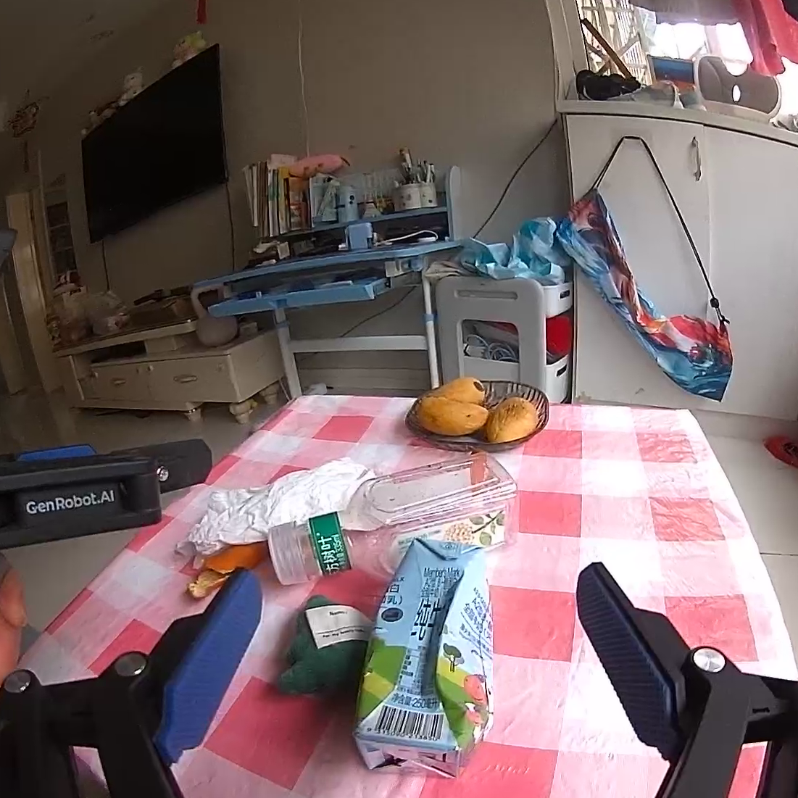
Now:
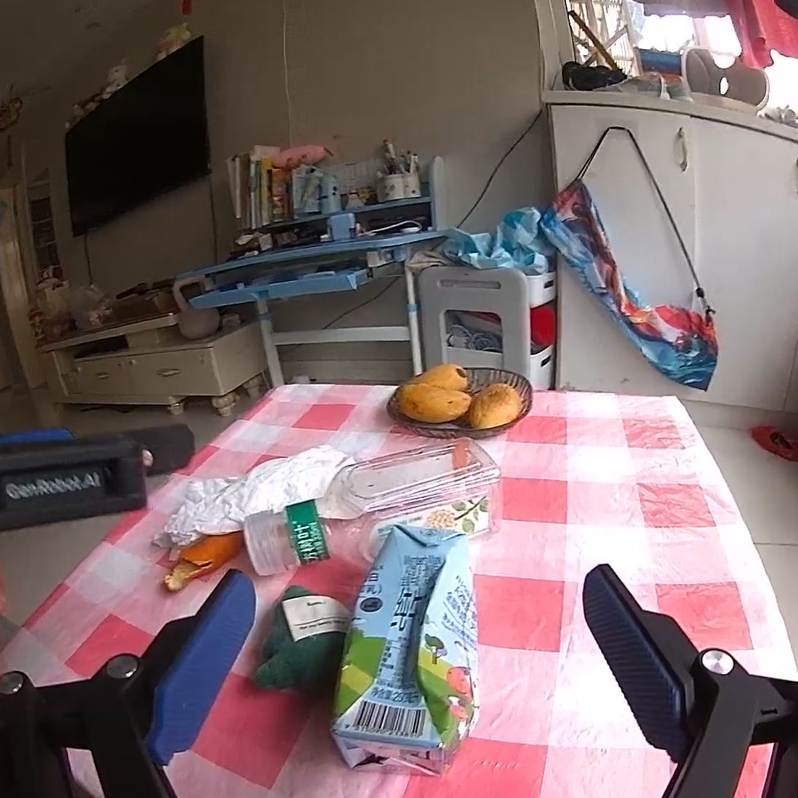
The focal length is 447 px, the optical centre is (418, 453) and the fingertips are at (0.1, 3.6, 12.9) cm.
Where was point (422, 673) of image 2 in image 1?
[440, 680]
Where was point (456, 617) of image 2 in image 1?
[473, 627]
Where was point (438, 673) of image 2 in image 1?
[455, 680]
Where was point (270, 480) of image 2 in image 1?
[293, 492]
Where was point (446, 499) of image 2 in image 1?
[464, 513]
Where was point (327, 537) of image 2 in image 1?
[348, 548]
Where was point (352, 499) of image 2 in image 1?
[374, 512]
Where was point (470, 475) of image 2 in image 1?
[488, 491]
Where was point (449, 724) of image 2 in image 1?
[465, 728]
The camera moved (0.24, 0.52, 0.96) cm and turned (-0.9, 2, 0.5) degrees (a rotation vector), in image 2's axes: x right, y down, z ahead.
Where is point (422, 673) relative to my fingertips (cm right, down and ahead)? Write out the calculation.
Match in image 1: (440, 680)
Lens distortion: too large to triangulate
Depth ~ 16.3 cm
Right of the camera ~ 0.2 cm
Down from the camera ~ 8.8 cm
From the fingertips = (right, down, depth) - fingertips = (0.2, 8.8, 16.3) - (0.1, 3.6, 12.9) = (0.1, 5.2, 3.4) cm
Between the fingers? no
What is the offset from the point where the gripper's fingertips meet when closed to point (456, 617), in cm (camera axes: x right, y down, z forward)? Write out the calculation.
Match in image 1: (473, 627)
Lens distortion: small
With the camera's turn undone = (473, 627) rotated by (0.9, -2, -0.5) degrees = (458, 618)
Parallax in x = 458 - 456 = 2 px, too small to triangulate
Depth ~ 20.4 cm
Right of the camera ~ 1.8 cm
Down from the camera ~ 7.9 cm
From the fingertips = (right, down, depth) - fingertips = (1.8, 7.9, 20.4) - (0.1, 3.6, 12.9) = (1.7, 4.3, 7.5) cm
Between the fingers? no
